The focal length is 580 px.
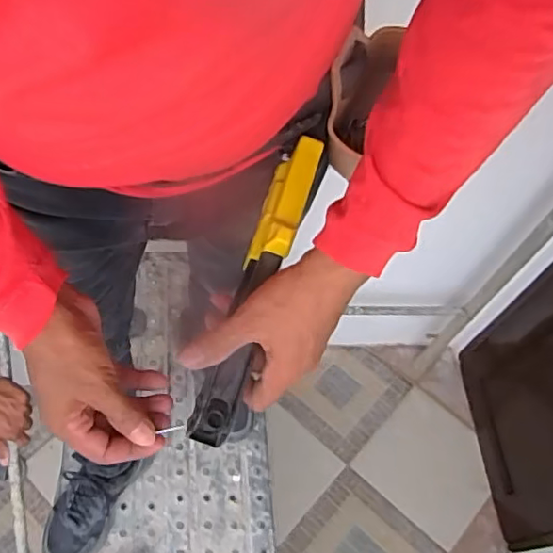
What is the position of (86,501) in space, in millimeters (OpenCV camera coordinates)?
(-340, 403, 982)

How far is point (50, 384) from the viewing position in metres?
0.371

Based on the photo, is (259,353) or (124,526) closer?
(259,353)

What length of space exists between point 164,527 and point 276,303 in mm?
840

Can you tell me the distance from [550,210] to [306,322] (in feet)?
4.154

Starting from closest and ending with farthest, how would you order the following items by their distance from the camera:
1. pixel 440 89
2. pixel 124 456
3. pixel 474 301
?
pixel 440 89 < pixel 124 456 < pixel 474 301

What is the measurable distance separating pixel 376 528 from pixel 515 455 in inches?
20.58

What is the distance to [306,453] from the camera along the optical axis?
2.107 metres

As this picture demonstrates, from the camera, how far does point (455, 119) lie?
1.119 feet

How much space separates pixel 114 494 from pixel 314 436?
47.70 inches

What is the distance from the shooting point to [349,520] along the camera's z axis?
2.001 metres

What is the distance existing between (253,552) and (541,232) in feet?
3.405

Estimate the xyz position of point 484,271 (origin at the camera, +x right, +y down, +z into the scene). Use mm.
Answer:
(632, -9, 1950)

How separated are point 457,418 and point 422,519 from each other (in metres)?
0.406

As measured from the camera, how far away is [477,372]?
231.4 cm

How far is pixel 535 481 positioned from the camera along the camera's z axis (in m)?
1.959

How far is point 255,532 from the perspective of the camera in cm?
111.1

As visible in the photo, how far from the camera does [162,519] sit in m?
1.080

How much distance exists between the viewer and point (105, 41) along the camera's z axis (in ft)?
0.748

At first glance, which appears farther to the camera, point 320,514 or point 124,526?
point 320,514

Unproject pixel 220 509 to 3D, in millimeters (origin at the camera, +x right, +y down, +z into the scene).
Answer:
(-112, 458, 1120)

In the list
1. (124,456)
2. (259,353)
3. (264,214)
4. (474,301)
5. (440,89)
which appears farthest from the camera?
(474,301)

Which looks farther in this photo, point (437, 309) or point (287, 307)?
point (437, 309)
